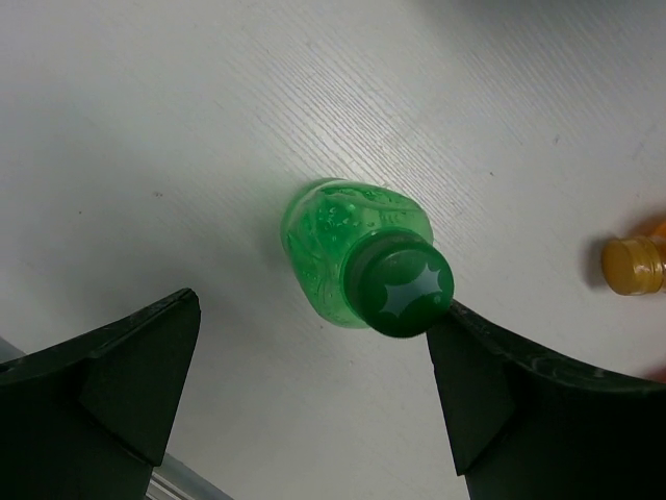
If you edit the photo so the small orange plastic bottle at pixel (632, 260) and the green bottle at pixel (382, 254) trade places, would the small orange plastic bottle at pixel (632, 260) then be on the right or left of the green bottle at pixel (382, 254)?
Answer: Left
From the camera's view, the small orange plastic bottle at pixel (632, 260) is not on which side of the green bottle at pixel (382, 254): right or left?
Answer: Left
